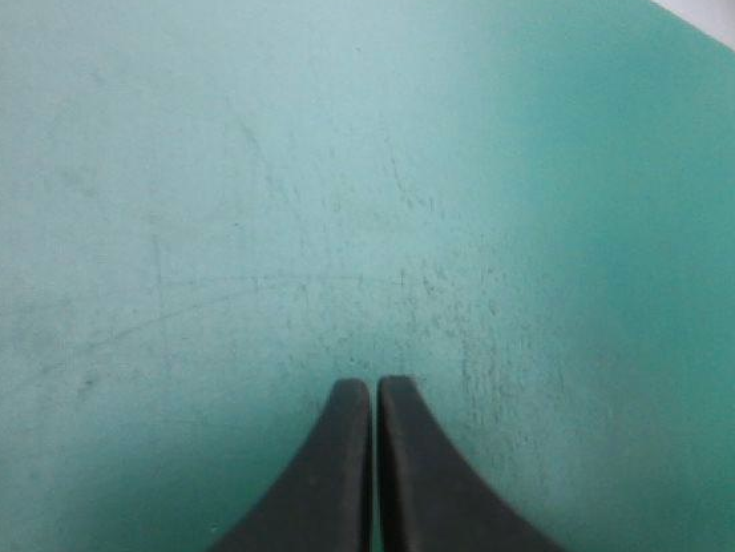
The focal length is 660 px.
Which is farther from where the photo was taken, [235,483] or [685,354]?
[685,354]

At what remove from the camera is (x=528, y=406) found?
43.3 centimetres

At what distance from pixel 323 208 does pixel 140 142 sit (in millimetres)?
103

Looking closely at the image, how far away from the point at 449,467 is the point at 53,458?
0.218 m

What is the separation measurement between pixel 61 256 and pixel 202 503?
0.120 m

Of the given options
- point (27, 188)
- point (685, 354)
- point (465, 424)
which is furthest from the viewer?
point (685, 354)

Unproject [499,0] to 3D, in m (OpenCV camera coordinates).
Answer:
(0.104, -0.218, 0.516)

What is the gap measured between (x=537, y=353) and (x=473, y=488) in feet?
1.267

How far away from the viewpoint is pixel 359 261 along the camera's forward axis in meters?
0.372

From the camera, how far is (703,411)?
57.3cm

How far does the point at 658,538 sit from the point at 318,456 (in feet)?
1.590

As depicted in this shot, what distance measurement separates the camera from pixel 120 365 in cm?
27.8

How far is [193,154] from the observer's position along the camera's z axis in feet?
1.056

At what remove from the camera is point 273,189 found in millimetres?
346

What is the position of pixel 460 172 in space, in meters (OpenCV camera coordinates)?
(0.063, -0.071, 0.444)

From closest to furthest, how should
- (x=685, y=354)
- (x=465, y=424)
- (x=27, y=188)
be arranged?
(x=27, y=188) < (x=465, y=424) < (x=685, y=354)

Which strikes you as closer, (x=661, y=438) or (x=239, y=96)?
(x=239, y=96)

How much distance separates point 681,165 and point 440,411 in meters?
0.427

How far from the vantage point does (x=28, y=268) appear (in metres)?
0.265

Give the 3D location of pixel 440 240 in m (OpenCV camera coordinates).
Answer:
(0.047, -0.023, 0.417)

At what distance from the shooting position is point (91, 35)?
0.303 m

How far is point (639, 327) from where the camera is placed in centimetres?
54.1
